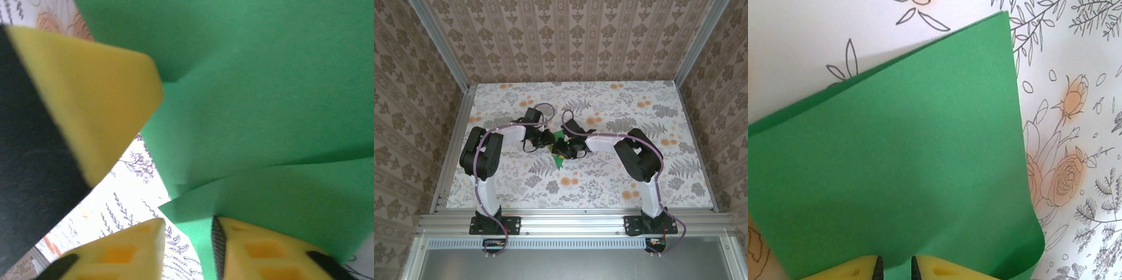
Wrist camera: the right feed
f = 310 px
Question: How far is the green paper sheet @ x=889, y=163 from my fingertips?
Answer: 3.3 cm

